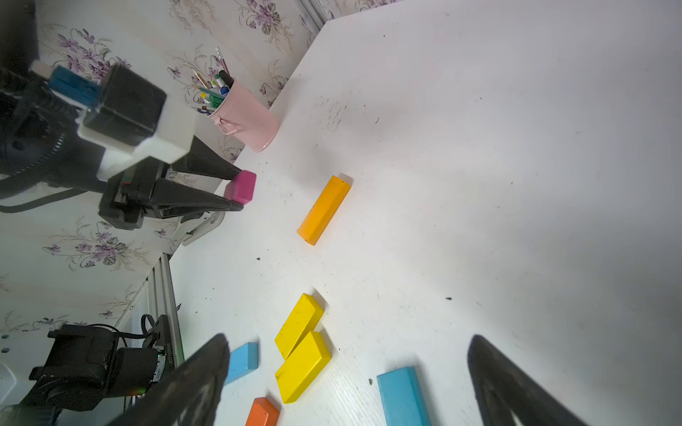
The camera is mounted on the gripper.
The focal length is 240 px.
Query: Who's farther from the camera here, pixel (508, 31) or pixel (269, 132)? Answer in a sentence.
Result: My answer is pixel (269, 132).
Query: Who's farther from the camera here, pixel (434, 307) or pixel (209, 345)? Answer in a sentence.
Result: My answer is pixel (434, 307).
Query: Who's farther from the camera here, pixel (568, 356) or pixel (456, 37)? Answer in a sentence.
Result: My answer is pixel (456, 37).
